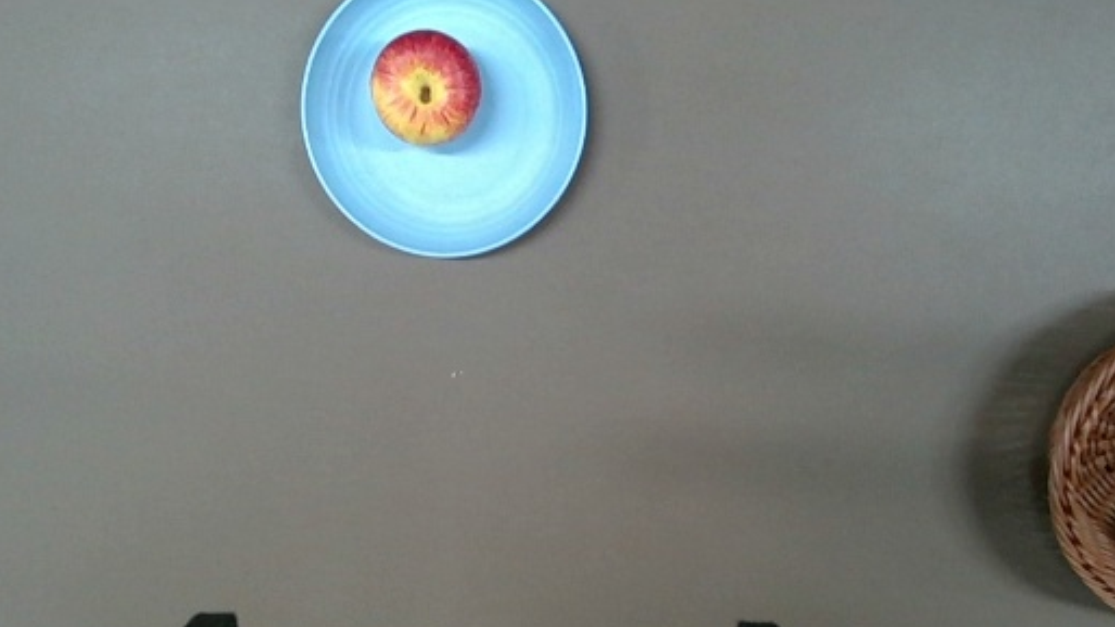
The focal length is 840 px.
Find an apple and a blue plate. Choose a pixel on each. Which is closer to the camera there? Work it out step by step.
Apple: at (426, 81), depth ≈ 54.0 cm
Blue plate: at (454, 200), depth ≈ 60.6 cm
Depths: 54.0 < 60.6
Answer: apple
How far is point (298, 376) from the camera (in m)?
0.644
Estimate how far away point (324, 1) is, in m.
0.593
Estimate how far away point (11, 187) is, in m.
0.625
